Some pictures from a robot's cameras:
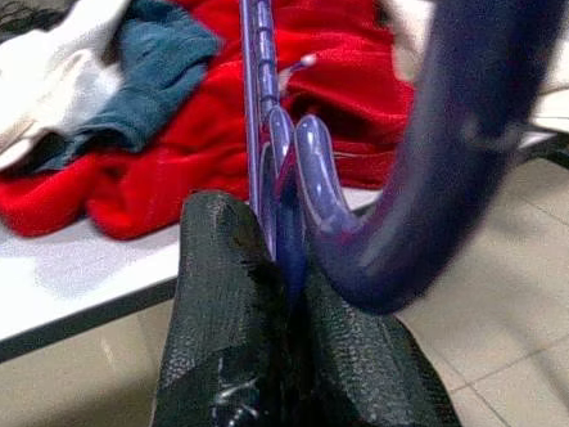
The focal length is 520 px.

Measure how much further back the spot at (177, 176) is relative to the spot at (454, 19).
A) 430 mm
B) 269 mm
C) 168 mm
B
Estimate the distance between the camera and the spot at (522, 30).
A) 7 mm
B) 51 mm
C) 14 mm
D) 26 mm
B
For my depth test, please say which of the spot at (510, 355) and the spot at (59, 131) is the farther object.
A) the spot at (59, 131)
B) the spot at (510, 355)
B
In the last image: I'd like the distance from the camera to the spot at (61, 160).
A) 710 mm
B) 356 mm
B
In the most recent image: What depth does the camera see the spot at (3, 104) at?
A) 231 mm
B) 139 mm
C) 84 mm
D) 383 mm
D
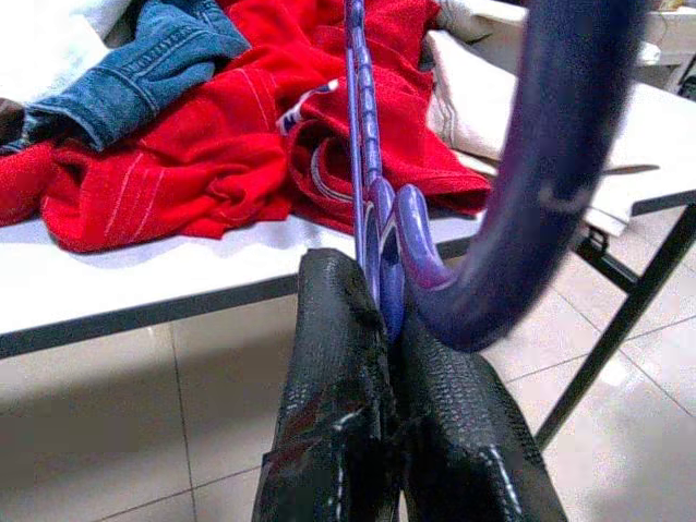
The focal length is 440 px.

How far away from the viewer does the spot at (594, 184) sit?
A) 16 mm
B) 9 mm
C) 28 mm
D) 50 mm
D
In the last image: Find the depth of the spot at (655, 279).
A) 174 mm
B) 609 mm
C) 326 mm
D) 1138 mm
B
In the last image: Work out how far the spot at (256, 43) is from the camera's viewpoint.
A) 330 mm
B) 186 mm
A
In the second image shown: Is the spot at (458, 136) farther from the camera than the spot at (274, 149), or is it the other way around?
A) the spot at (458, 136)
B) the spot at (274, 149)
A
